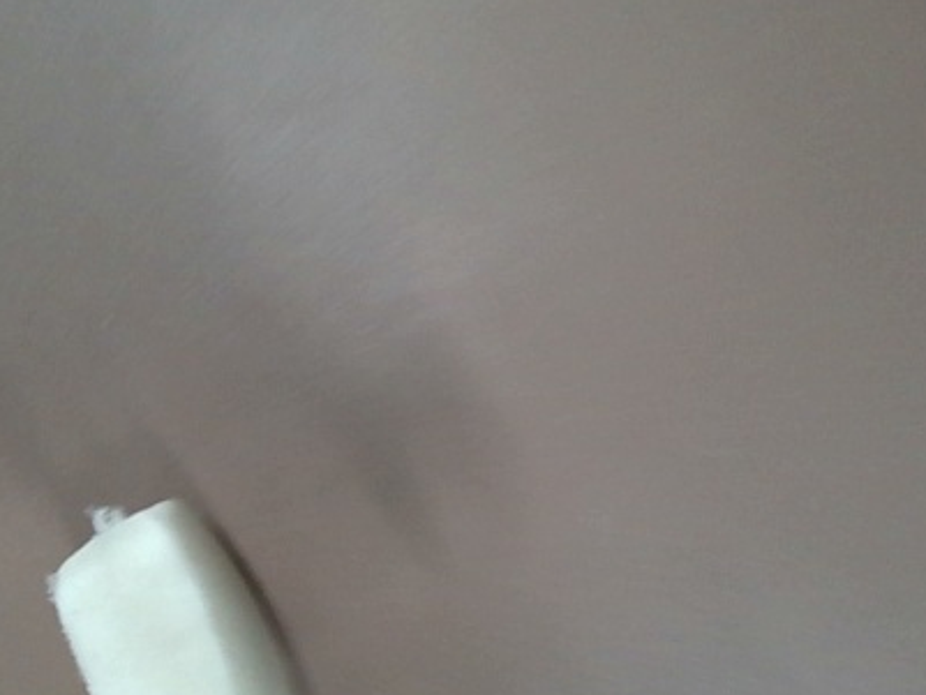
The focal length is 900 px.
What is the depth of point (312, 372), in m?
0.23
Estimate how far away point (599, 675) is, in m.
0.22
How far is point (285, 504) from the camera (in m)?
0.23
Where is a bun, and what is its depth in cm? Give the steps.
Position in the image: (174, 652)
Opposite edges: (83, 683), (264, 607)
Span in pixels = √((264 - 83)² + (683 - 607)²) = 196 px
Real span ≈ 4.8 cm
Distance = focal length · real span / span in pixels = 900 · 4.8 / 196 = 22.0 cm
